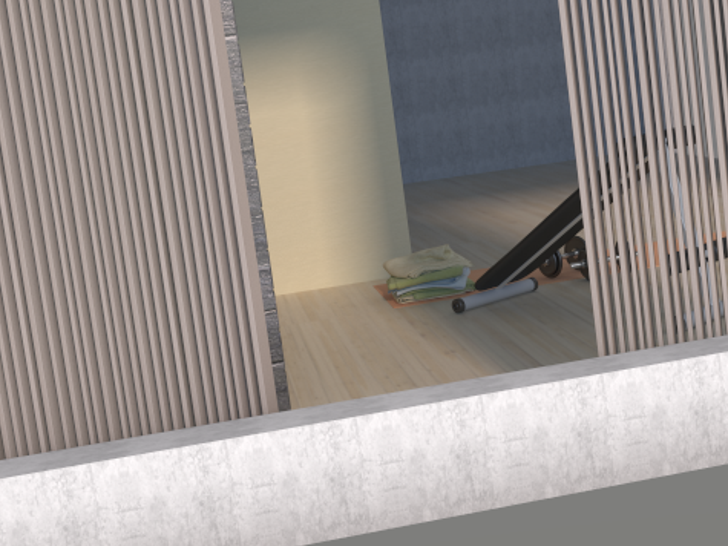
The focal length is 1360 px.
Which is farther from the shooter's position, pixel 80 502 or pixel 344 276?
pixel 344 276

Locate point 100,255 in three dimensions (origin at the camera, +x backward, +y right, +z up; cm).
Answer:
(-361, -68, 5)

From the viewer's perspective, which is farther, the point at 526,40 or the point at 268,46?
the point at 526,40

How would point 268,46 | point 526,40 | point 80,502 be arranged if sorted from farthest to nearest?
point 526,40 > point 268,46 > point 80,502

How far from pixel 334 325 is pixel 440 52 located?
6724 millimetres

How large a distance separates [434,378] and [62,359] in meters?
1.67

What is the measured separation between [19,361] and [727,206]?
1975 millimetres

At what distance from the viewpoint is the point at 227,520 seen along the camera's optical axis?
3.53 metres

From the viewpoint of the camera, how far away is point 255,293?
368cm

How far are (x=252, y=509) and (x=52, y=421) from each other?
1.90 ft

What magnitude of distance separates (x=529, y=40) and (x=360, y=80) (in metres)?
5.74

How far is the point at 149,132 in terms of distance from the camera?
3.60 m

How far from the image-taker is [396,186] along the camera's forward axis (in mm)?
7256

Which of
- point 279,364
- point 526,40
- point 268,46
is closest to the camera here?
point 279,364

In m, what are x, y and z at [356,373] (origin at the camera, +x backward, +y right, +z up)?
(-5.19, -0.03, -0.38)

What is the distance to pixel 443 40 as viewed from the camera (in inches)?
490

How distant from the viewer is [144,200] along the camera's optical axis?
360 centimetres

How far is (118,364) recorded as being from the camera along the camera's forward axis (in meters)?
3.66

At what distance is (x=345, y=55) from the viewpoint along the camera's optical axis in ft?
23.4

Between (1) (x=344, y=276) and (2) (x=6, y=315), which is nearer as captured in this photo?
(2) (x=6, y=315)

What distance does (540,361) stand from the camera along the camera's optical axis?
16.3 feet

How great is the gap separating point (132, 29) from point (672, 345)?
1705 millimetres

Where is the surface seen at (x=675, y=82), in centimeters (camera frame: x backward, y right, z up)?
(-373, 87, 53)
